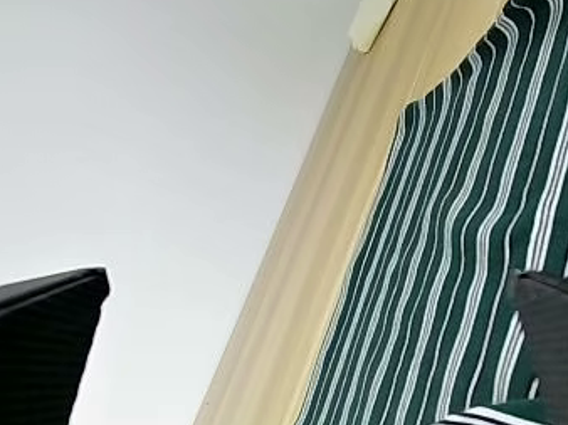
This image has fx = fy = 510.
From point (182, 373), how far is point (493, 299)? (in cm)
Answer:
52.9 cm
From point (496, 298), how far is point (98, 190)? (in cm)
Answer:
56.6 cm
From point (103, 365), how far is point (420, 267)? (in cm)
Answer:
48.3 cm
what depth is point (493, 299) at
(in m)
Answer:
0.221 m
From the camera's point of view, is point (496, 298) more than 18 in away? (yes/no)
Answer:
no
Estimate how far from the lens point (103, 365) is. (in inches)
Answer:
25.1 in
